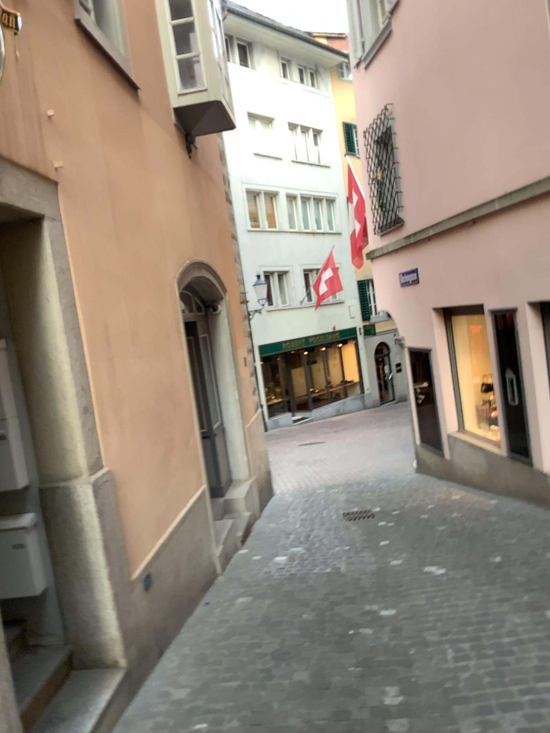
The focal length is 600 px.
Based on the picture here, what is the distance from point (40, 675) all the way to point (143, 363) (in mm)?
1979

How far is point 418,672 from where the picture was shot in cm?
316

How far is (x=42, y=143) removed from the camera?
306 cm

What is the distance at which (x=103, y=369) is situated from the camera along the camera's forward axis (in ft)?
11.6

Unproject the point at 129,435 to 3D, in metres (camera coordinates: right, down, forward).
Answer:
(-0.92, 0.45, 3.79)

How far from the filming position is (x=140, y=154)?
475 centimetres

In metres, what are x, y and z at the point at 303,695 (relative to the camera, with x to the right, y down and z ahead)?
(0.14, 1.67, 3.04)

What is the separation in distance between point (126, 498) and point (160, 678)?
1034 millimetres

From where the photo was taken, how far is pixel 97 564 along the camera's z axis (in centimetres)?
319

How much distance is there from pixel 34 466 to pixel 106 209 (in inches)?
66.2

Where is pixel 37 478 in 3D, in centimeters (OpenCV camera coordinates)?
(-130, 62, 327)

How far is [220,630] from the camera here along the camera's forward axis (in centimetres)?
405

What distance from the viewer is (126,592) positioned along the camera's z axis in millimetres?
3418

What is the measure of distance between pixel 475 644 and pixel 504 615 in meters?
0.44

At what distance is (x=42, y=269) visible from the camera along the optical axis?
3086 mm

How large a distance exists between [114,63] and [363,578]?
4.36 m

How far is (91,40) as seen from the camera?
159 inches
